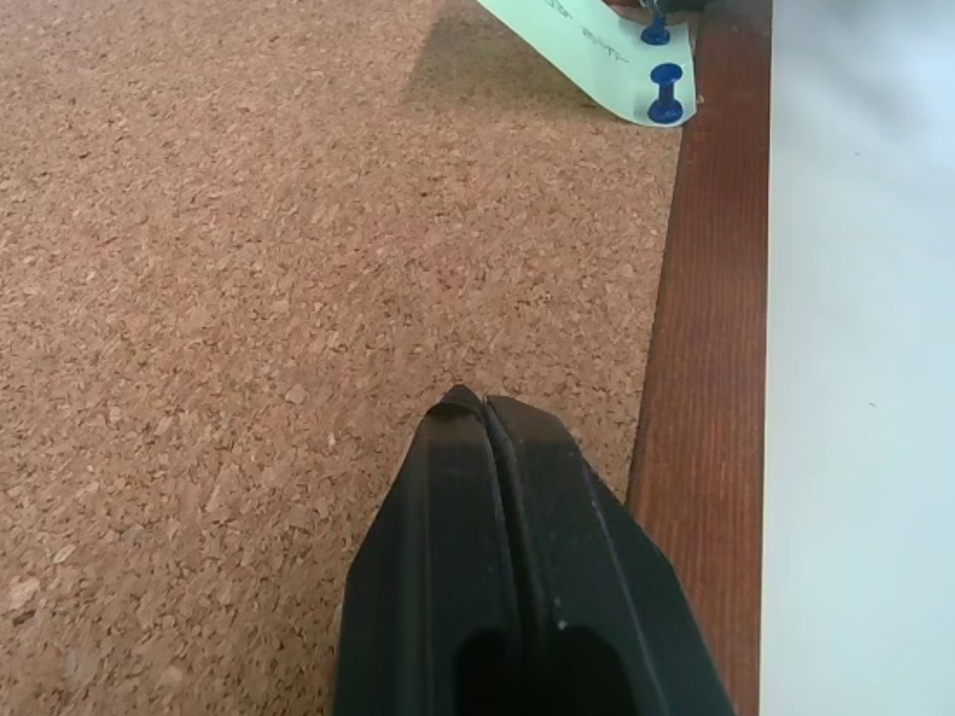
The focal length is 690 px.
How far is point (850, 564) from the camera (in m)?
0.101
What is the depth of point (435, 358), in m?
0.118
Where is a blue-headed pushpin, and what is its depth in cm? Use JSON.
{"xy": [665, 111], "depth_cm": 15.7}
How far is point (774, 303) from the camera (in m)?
0.135
